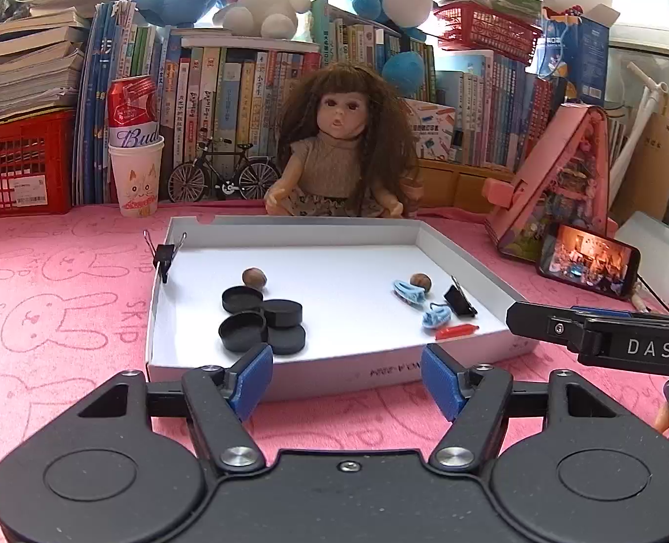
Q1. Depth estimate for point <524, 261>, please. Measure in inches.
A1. It's roughly 19.1 in from the lens.

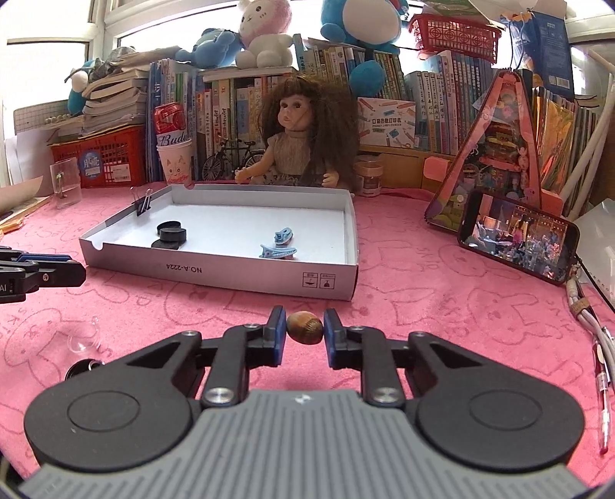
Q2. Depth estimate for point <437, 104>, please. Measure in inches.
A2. It's roughly 19.1 in from the lens.

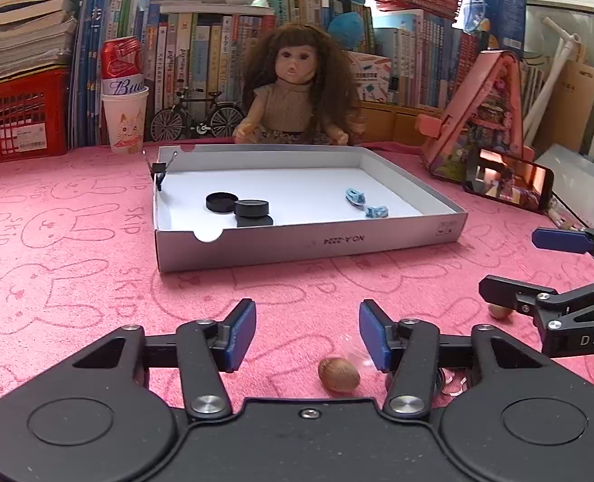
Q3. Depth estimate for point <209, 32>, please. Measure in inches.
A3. It's roughly 20.0 in from the lens.

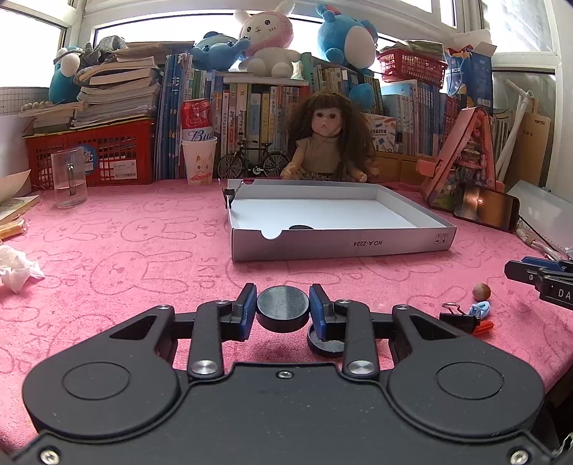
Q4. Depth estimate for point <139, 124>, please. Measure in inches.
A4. It's roughly 19.2 in from the lens.

